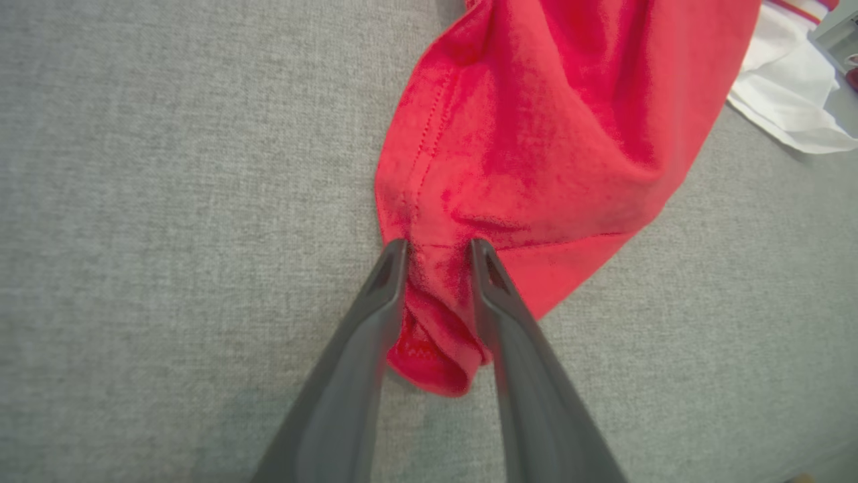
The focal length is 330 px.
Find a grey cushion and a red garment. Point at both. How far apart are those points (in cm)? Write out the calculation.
Grey cushion: at (198, 109), depth ~ 10.1 cm
Red garment: at (564, 96), depth ~ 10.4 cm
Gap in the image plane ~ 11.7 cm
Depth gap = 10.4 - 10.1 = 0.3 cm
Total distance = sqrt(gap in the image plane**2 + depth gap**2) = sqrt(11.7**2 + 0.3**2) = 11.7 cm
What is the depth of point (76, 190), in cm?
8.5
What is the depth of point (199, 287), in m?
0.089
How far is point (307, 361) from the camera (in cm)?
9.2
